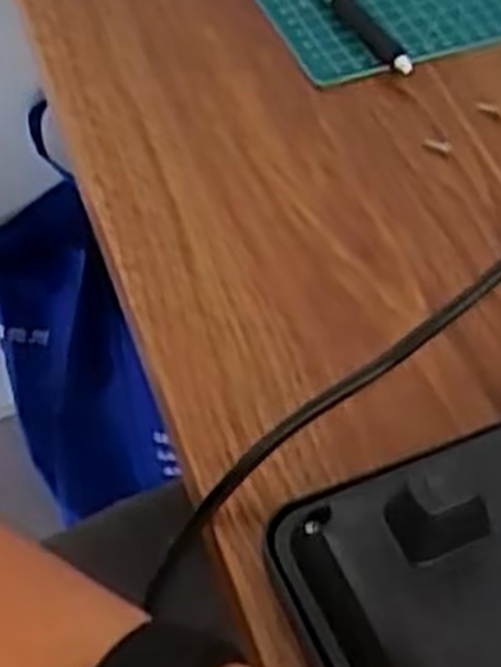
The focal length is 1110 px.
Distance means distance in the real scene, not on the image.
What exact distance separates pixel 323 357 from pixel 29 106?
51.8 cm

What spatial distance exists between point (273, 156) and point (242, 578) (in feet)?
0.68

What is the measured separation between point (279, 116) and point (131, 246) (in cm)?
10.1

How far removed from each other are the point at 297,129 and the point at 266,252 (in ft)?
0.24

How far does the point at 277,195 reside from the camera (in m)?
0.50

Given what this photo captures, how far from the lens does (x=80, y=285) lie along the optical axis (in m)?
1.01

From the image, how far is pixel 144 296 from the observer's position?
46.6 centimetres

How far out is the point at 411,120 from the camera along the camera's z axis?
0.52m

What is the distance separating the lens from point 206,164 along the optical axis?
507mm

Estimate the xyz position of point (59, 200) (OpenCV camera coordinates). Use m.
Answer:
(-0.162, -0.114, 0.961)

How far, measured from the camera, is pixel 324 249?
483 mm

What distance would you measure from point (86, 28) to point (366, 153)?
0.586 ft

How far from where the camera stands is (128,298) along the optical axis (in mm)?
467

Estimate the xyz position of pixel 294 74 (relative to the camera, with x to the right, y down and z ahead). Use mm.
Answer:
(22, -128, 545)

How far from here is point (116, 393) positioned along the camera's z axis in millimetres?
1066

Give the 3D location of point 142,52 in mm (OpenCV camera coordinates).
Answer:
(-54, -142, 564)

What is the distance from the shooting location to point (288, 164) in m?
0.51
